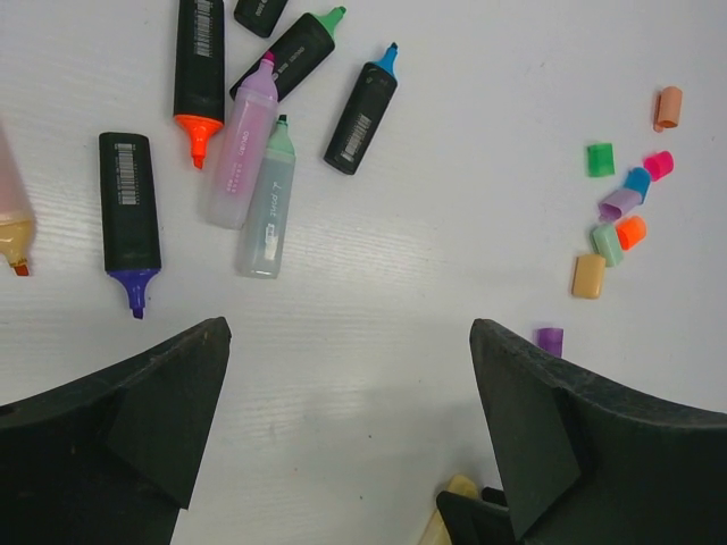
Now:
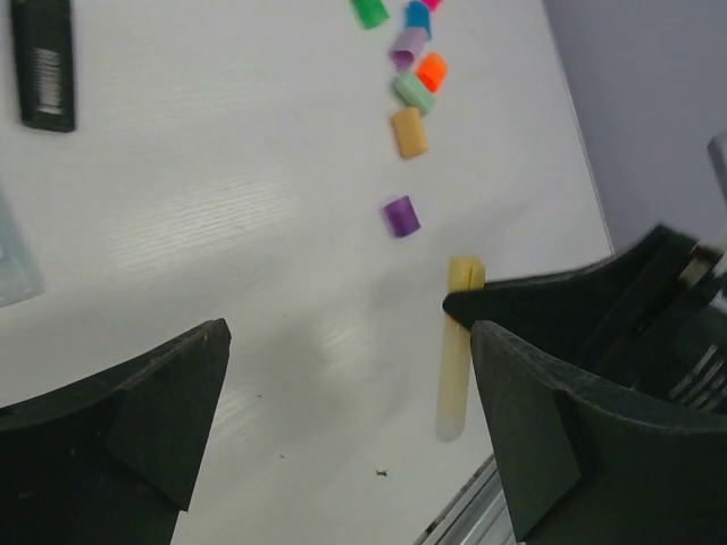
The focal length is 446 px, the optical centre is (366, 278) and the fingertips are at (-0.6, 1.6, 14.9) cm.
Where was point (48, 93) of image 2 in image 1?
[351, 145]
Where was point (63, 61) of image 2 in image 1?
[371, 128]
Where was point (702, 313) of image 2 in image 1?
out of view
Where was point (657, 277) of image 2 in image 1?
out of view
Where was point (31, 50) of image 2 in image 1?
[357, 114]
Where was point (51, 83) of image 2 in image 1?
[357, 139]
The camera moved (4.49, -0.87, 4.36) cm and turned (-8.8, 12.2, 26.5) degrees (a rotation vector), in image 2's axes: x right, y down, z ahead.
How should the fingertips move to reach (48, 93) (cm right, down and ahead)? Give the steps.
Same point in image 1: (351, 145)
Lens distortion: small
Corrected for the turn = (351, 145) rotated by (8.8, -12.2, -26.5) degrees = (171, 107)
Parallax in x = 171 - 48 = 123 px
Pixels from centre = 171 - 366 = -195 px
Depth = (focal length * move right - pixels from centre * move ahead) / parallax = (446 * 4.49 - (-195) * 4.36) / 123 = (2002.54 - (-850.2)) / 123 = 2852.74 / 123 = 23.2 cm
Right of the camera ~ -16.8 cm
Down from the camera ~ -9.8 cm
From the fingertips = (right, down, depth) - fingertips = (-16.8, -9.8, 23.2) - (-0.6, 1.6, 14.9) = (-16.2, -11.4, 8.3) cm
Between the fingers? no
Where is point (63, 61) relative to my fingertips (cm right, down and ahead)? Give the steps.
Same point in image 1: (371, 128)
Lens distortion: small
Corrected for the turn = (371, 128) rotated by (8.8, -12.2, -26.5) degrees = (183, 80)
Parallax in x = 183 - 63 = 120 px
Pixels from centre = 183 - 366 = -183 px
Depth = (focal length * move right - pixels from centre * move ahead) / parallax = (446 * 4.49 - (-183) * 4.36) / 120 = (2002.54 - (-797.88)) / 120 = 2800.42 / 120 = 23.3 cm
Right of the camera ~ -16.1 cm
Down from the camera ~ -11.5 cm
From the fingertips = (right, down, depth) - fingertips = (-16.1, -11.5, 23.3) - (-0.6, 1.6, 14.9) = (-15.5, -13.1, 8.4) cm
Between the fingers? no
